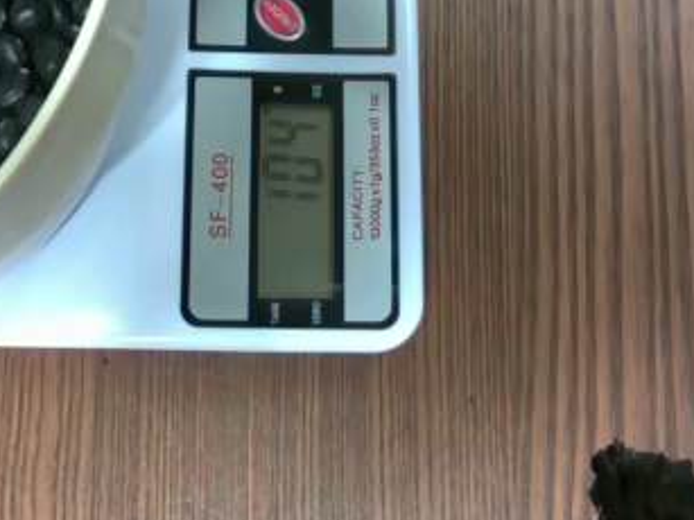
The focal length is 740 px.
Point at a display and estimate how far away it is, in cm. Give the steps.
Pixel: (297, 123)
Endpoints: (297, 105), (297, 299)
Apparent size = 299 − 105 = 194 px
True size ≈ 5.2 cm
Depth = focal length × true size / apparent size = 740 × 5.2 / 194 = 19.8 cm
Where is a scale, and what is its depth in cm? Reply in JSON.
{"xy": [236, 245], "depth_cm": 19.1}
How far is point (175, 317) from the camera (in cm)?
18.9
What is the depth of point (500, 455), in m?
0.197
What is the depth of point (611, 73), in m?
0.210
